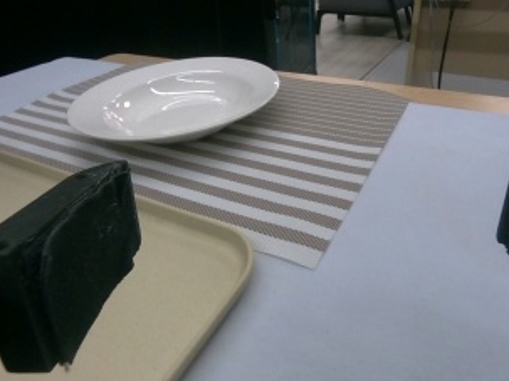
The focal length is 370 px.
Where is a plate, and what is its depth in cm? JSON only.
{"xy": [175, 96], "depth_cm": 43.4}
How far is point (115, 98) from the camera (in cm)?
40.1
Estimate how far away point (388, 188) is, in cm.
28.2
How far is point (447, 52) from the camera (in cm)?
137.0
